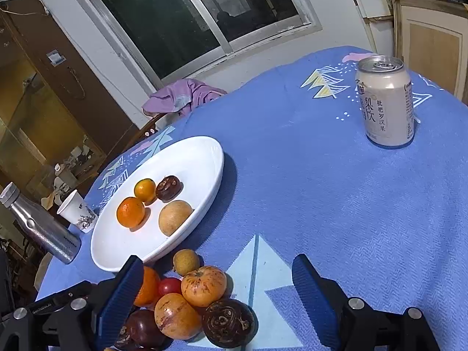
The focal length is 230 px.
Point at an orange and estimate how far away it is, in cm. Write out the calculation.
Position in the image: (130, 213)
Edges: (121, 225), (140, 199)
Span in the image = √((140 - 121)² + (225 - 199)²) = 32 px
Actual span ≈ 4.7 cm
Depth = focal length × actual span / span in the image = 230 × 4.7 / 32 = 33.8 cm
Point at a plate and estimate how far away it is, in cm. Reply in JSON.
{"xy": [195, 160], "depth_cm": 36.1}
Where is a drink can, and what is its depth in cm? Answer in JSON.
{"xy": [383, 82], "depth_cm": 14.9}
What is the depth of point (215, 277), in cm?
18.1
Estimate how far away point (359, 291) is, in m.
0.132
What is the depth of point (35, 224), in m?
0.348
